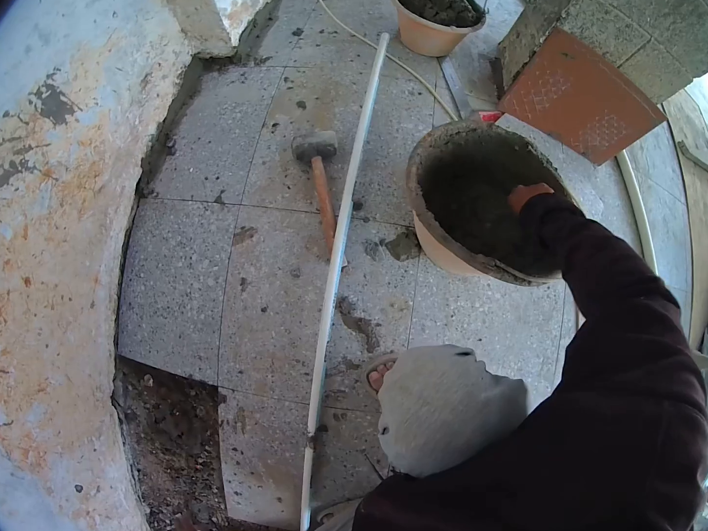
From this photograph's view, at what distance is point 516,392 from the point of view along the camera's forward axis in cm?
24.5

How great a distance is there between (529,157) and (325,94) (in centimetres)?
47.9

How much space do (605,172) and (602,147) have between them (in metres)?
0.122

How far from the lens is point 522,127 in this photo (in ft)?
2.083

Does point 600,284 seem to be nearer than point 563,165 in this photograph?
Yes

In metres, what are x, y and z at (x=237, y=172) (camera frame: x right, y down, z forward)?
(-0.264, -0.208, 0.615)

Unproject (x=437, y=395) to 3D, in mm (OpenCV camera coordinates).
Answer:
(67, 107, 224)

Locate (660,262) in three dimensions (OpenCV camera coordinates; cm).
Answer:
(102.3, -2.7, 60.9)

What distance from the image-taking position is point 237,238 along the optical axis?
1.971ft

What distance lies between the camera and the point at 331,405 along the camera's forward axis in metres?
0.571

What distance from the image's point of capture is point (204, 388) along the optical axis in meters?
0.601

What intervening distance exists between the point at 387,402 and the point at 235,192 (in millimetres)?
541

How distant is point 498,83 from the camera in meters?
0.655

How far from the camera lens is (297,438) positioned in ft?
1.832

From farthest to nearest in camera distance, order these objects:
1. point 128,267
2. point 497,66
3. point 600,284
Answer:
1. point 497,66
2. point 128,267
3. point 600,284

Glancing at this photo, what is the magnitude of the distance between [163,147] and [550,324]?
1.054 m

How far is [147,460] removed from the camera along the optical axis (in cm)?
55.5

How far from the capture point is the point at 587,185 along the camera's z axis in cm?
63.5

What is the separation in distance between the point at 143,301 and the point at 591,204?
3.828 ft

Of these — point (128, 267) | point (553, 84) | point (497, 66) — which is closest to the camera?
point (553, 84)

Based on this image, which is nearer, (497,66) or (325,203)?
(325,203)

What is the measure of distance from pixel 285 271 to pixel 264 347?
0.160m
